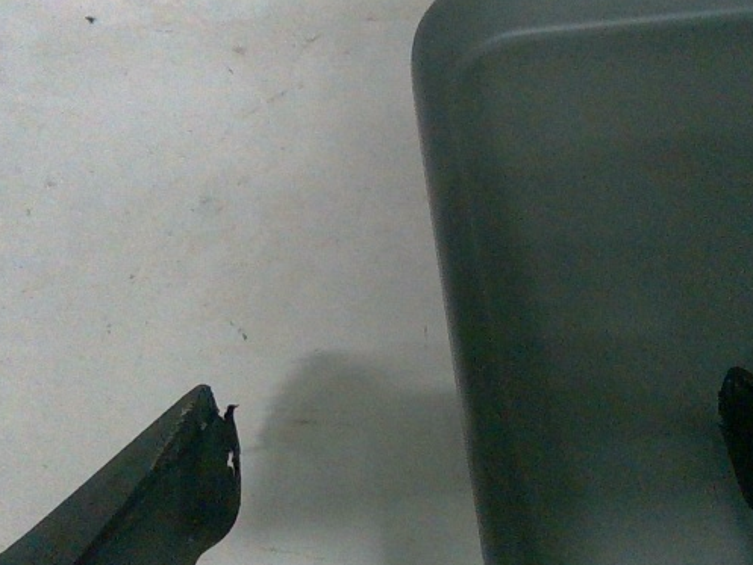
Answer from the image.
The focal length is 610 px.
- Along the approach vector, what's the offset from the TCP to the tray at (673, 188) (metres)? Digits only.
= 0.050
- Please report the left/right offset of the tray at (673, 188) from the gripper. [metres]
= right: 0.050
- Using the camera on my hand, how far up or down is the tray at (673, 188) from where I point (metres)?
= up: 0.014
